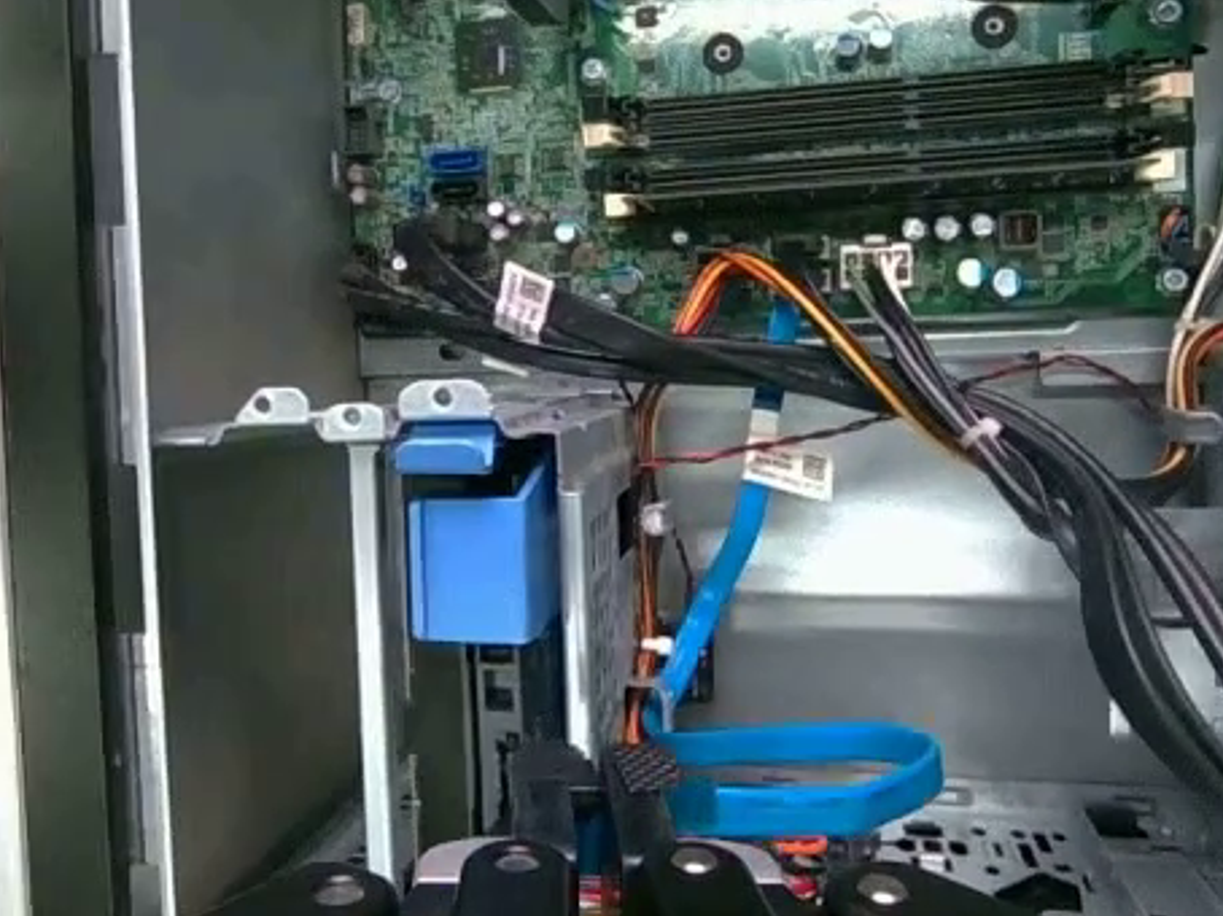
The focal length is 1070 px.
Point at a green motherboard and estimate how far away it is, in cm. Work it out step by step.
Pixel: (774, 68)
Endpoints: (346, 21), (1197, 21)
Span in the image = 1197 - 346 = 851 px
Actual span ≈ 24.6 cm
Depth = focal length * actual span / span in the image = 1070 * 24.6 / 851 = 30.9 cm
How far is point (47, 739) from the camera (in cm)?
19.9
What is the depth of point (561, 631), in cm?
20.4
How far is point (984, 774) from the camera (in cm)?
32.5
